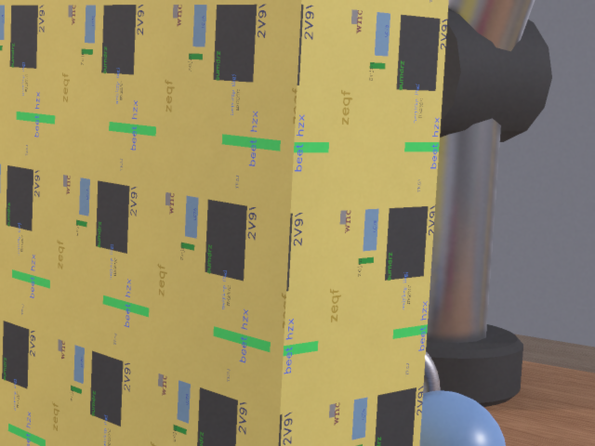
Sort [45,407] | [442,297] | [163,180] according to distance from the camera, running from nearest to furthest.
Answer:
[163,180] < [45,407] < [442,297]

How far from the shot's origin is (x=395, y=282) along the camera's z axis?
0.348 m

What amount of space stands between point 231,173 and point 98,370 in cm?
8.6

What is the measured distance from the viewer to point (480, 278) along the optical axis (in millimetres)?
766

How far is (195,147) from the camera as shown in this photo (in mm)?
344

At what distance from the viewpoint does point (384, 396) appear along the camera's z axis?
0.350m

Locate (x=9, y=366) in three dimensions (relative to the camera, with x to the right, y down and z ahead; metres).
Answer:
(-0.095, 0.047, 0.419)

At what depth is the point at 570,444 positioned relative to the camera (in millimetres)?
685

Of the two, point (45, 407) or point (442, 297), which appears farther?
point (442, 297)

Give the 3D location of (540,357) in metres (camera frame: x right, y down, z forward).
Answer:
(0.940, 0.520, 4.926)

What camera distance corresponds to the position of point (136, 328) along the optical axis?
367 mm

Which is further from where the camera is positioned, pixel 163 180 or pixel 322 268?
pixel 163 180

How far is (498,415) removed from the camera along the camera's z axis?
736 millimetres

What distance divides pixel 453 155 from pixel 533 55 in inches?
3.19

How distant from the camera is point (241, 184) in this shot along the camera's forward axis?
33.1 cm

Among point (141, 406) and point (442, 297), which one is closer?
point (141, 406)

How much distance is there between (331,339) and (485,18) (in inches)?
17.12

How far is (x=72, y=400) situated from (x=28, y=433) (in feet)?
0.099

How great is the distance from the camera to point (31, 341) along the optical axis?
1.341 ft

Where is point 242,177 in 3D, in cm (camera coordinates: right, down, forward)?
(-1.4, -1.2, 33.0)

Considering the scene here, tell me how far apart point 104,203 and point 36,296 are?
4.9cm

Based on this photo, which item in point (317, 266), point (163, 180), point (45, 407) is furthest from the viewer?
point (45, 407)

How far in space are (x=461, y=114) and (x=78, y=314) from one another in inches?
15.32
